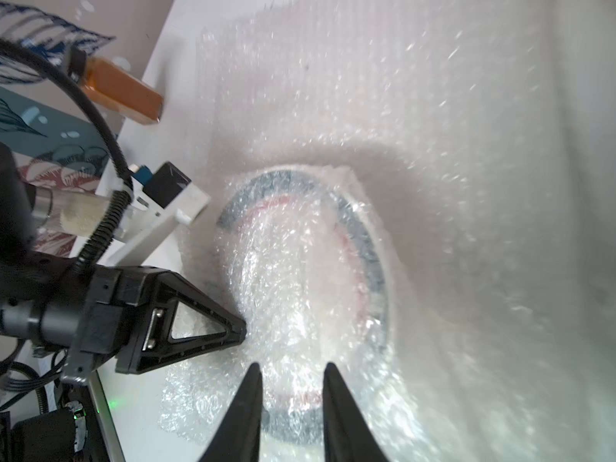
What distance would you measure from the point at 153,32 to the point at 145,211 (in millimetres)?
433

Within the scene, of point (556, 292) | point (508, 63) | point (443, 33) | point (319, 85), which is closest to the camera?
point (556, 292)

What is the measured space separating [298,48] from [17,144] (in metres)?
0.481

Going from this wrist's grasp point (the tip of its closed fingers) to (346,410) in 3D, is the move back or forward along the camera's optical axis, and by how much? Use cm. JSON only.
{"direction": "back", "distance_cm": 2.3}

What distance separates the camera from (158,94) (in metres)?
0.357

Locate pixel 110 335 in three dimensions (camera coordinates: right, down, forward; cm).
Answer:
(-11.9, 5.9, 14.8)

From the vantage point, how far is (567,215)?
0.139 meters

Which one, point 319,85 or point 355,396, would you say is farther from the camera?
point 319,85

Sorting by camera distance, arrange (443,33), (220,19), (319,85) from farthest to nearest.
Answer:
1. (220,19)
2. (319,85)
3. (443,33)

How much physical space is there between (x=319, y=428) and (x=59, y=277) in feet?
0.665

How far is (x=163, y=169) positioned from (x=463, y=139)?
0.213 meters

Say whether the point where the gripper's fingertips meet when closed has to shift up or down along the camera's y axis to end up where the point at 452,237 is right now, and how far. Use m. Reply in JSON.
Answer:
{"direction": "up", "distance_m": 0.046}

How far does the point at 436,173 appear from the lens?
0.170m

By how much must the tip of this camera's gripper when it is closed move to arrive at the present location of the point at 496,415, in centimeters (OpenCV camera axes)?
(10.2, 3.8, 4.5)

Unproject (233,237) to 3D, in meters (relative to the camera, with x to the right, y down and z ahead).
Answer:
(-0.070, 0.005, 0.237)

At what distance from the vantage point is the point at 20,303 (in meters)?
0.155

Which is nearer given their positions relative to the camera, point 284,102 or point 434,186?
point 434,186

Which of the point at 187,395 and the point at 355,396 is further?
the point at 187,395

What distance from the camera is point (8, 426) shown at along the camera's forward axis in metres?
0.282

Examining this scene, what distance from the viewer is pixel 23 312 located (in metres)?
0.155

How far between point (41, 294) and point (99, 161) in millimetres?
426

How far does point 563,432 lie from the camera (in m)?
0.129

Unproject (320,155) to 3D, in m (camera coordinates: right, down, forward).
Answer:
(0.010, -0.058, 0.213)

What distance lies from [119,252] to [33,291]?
0.052 m

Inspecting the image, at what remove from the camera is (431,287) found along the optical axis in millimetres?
162

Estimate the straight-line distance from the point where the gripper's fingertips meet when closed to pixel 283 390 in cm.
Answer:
11.9

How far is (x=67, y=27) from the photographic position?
36.7cm
